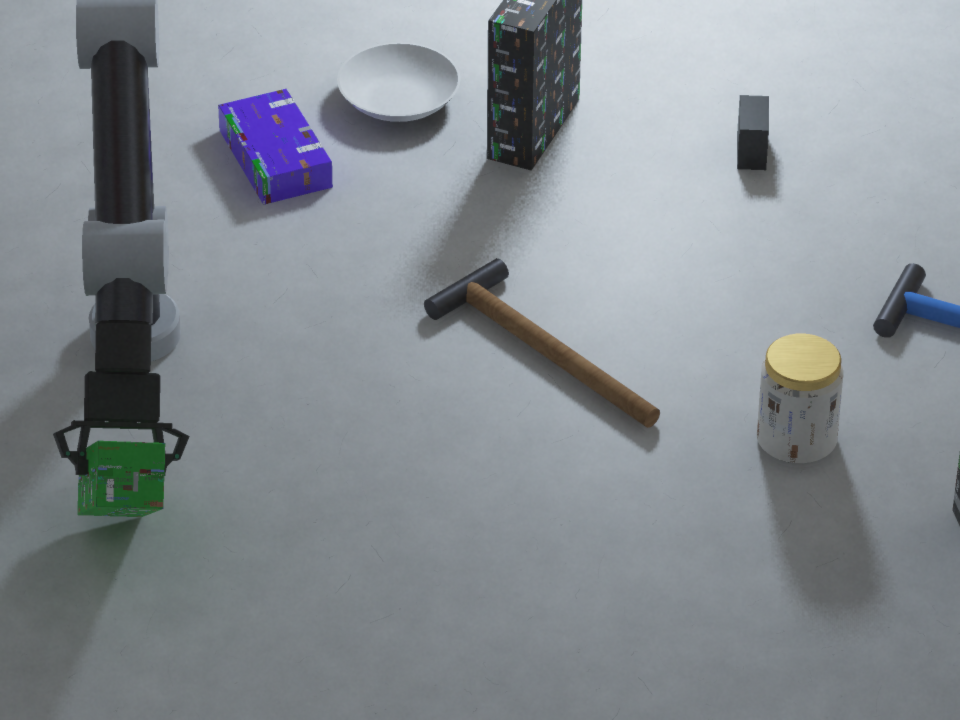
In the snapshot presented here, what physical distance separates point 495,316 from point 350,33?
0.602 m

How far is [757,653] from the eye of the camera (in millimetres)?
3817

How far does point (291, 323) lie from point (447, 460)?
0.295 metres

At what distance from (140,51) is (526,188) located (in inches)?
24.59

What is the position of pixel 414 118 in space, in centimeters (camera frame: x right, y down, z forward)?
(-8.0, -29.5, 446.9)

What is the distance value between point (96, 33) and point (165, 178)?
48.1 centimetres

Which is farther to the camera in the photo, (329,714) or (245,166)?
(245,166)

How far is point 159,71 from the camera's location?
457.9 cm

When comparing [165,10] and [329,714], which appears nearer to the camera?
[329,714]

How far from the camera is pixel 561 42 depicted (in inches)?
173.43

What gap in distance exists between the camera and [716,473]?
4025mm

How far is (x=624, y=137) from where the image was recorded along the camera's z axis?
4.482 metres

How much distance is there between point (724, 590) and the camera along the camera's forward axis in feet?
12.752

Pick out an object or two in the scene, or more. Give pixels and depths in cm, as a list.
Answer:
- hammer [536,337]: 416.2 cm

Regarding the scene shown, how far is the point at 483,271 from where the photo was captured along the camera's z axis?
4.245 metres

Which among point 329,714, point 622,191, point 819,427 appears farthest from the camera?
point 622,191

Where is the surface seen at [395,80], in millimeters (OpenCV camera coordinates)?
(-105, -349, 4560)

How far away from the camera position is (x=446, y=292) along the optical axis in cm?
421.5
